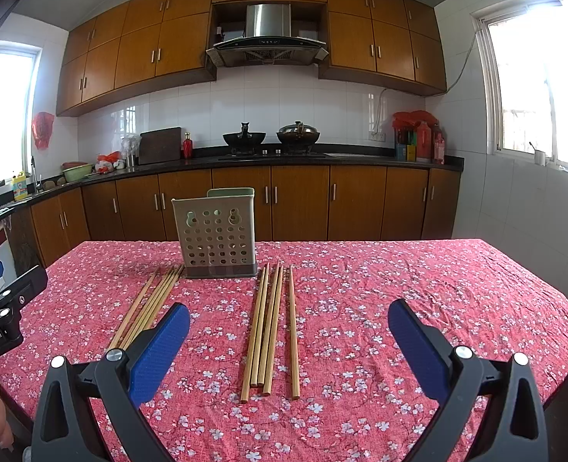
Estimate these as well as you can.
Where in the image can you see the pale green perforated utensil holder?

(216,234)

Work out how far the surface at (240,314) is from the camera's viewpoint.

Around 0.315 m.

